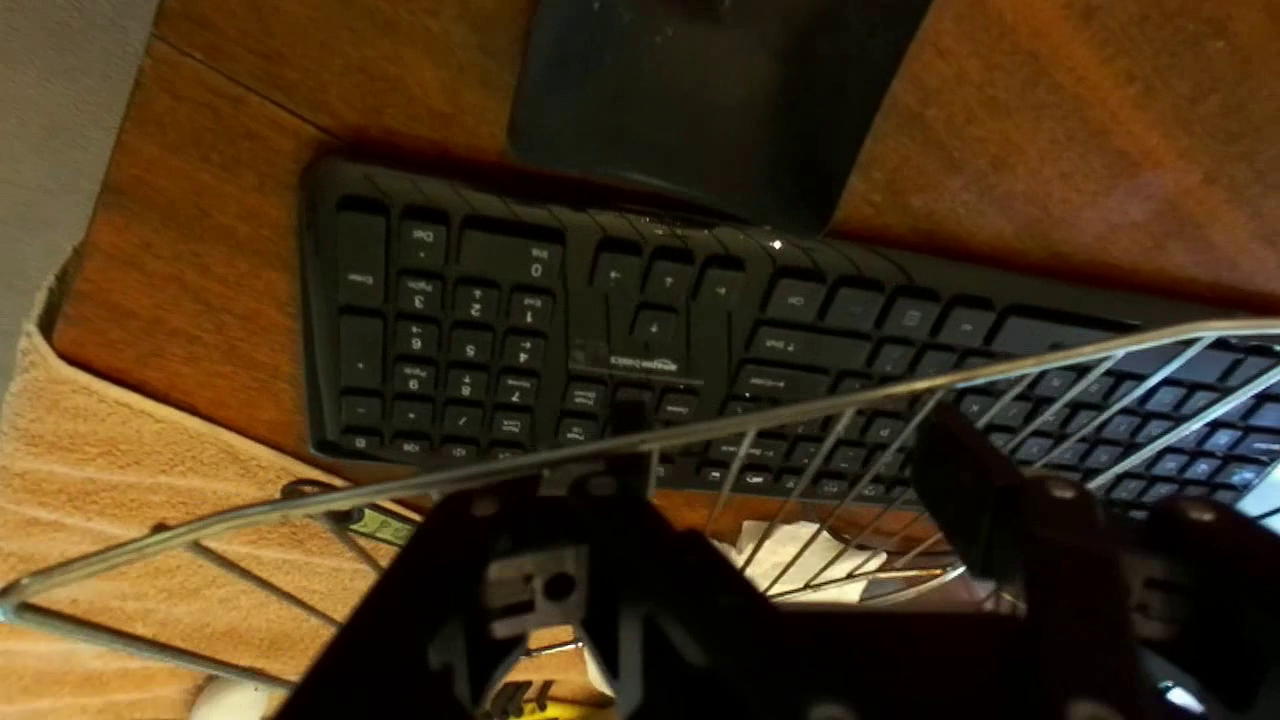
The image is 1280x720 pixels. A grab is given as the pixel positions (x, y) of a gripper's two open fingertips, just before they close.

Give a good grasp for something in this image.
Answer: [[923, 395], [950, 333]]

